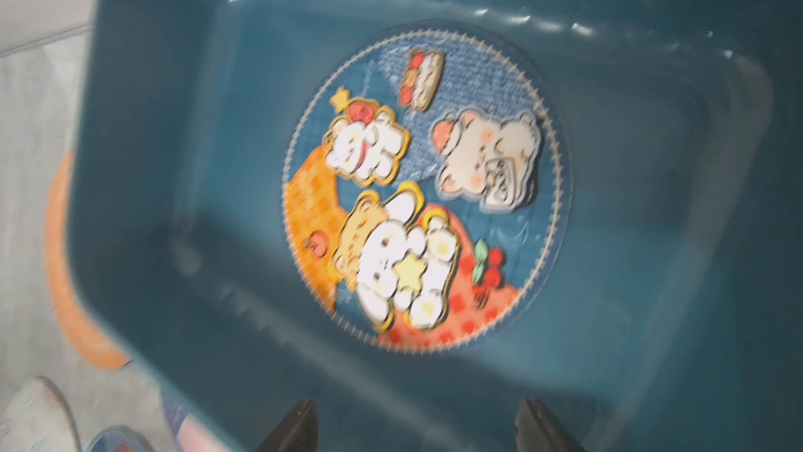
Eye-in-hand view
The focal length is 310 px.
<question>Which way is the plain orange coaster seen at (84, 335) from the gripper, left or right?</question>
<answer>Left.</answer>
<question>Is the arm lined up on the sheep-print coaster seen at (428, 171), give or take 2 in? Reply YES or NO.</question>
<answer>YES.</answer>
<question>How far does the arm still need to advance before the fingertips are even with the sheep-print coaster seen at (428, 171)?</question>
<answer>~11.1 cm.</answer>
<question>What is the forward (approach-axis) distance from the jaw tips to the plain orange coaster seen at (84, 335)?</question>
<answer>~18.2 cm.</answer>
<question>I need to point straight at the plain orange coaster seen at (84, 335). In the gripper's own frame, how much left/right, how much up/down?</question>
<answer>Left by 36.1 cm and down by 15.1 cm.</answer>
